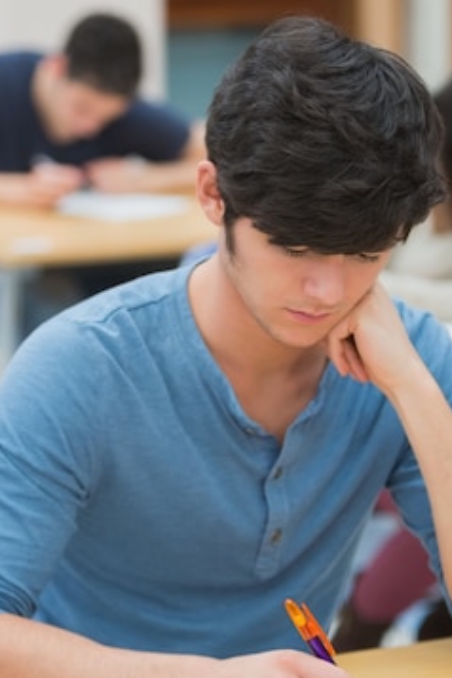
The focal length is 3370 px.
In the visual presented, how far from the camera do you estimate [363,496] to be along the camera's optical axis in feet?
10.8

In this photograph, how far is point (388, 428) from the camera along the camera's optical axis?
328 cm

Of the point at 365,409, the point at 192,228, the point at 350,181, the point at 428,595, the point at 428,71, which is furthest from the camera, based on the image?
the point at 428,71

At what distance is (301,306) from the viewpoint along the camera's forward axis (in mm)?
2924

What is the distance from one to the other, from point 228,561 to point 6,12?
718cm

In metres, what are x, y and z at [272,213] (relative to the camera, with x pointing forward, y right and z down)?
(2.80, 0.04, -0.10)

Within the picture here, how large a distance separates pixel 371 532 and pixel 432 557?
390 centimetres

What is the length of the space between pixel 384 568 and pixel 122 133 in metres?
3.55

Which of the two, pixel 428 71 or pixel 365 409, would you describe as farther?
pixel 428 71

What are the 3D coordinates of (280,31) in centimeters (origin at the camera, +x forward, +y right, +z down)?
(293, 5, -27)

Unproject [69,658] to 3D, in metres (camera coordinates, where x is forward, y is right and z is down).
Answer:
(2.81, -0.13, 0.27)

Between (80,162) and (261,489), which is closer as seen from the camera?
(261,489)

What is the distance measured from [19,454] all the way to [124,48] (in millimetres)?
5332

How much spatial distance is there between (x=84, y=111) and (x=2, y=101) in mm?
323

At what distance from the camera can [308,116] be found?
109 inches

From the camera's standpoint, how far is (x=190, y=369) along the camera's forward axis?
10.1ft

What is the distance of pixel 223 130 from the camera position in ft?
9.41

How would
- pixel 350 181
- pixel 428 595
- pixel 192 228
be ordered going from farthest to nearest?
pixel 192 228
pixel 428 595
pixel 350 181

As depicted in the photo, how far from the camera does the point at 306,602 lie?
3.28 m

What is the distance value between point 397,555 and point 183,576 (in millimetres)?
2142

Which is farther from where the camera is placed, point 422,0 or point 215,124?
point 422,0

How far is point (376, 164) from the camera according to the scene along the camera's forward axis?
277 centimetres

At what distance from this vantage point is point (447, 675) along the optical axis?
3.09 metres
